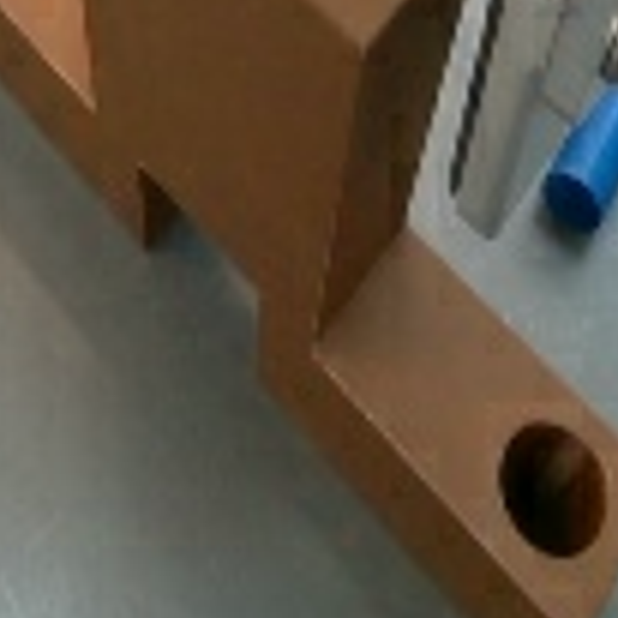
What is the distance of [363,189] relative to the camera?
15.3 centimetres

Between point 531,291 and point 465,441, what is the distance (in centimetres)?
5.5

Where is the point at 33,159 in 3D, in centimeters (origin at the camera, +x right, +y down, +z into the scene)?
(-6.7, -2.7, 22.3)

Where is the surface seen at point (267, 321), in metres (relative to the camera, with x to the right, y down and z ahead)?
(-0.009, 0.001, 0.189)

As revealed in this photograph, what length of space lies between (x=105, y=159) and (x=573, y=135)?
108 millimetres

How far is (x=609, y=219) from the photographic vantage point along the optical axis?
23.2 centimetres

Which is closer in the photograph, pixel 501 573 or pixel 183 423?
pixel 501 573

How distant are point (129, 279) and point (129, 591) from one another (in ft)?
0.174

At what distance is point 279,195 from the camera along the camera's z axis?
0.514ft

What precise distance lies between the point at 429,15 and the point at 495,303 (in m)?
0.097

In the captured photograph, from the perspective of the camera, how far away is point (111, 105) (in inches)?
7.34

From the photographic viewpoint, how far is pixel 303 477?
0.204 metres

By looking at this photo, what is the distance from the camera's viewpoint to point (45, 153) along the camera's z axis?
0.734 ft

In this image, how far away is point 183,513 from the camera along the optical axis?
0.653 feet

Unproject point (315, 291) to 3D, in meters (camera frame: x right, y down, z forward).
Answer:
(0.001, -0.003, 0.167)

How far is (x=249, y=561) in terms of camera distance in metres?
0.197

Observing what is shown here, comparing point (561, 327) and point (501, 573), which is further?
point (561, 327)

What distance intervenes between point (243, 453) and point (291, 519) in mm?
15

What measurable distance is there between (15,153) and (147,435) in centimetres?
6.4

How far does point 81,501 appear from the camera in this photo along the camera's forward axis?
0.197 meters
